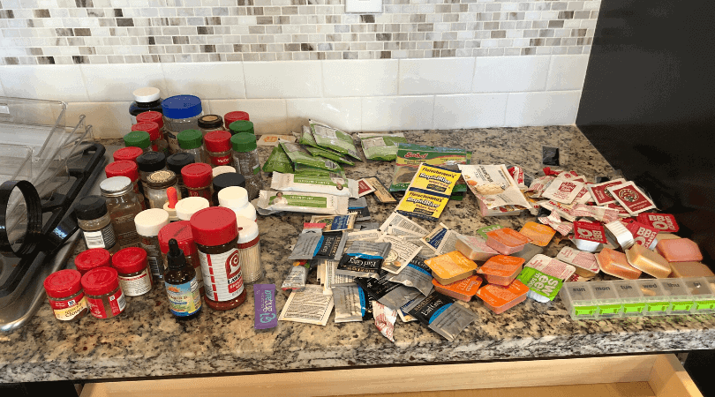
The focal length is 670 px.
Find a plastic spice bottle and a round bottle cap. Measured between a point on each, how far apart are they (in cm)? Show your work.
Plastic spice bottle: pixel (219, 257), depth ≈ 92.4 cm
Round bottle cap: pixel (214, 226), depth ≈ 91.0 cm
Offset across the image ≈ 4.3 cm
Depth offset = 92.4 − 91.0 = 1.4 cm
Total distance = √(offset across the image² + depth offset²) = √(4.3² + 1.4²) = 4.5 cm
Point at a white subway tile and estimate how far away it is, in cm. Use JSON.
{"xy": [436, 76], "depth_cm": 146.0}
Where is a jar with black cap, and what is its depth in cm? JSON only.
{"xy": [95, 223], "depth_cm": 100.2}
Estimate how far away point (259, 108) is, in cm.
147.4
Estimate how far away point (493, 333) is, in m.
0.97
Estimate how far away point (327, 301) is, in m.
1.01
